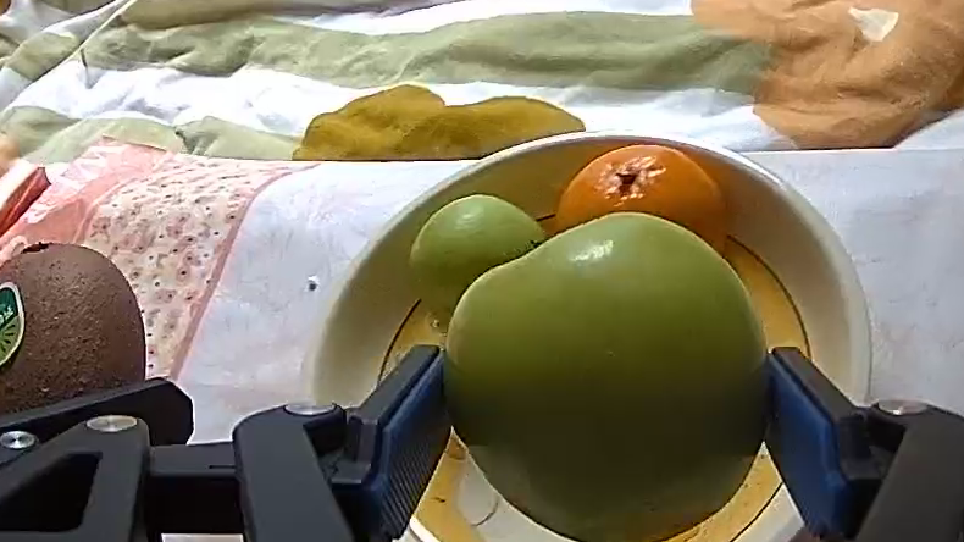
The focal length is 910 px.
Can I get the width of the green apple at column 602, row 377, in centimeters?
4.6 centimeters.
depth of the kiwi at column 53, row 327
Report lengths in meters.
0.166 meters.
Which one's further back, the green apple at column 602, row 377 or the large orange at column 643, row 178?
The large orange.
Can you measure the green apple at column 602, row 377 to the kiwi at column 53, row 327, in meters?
0.126 meters.
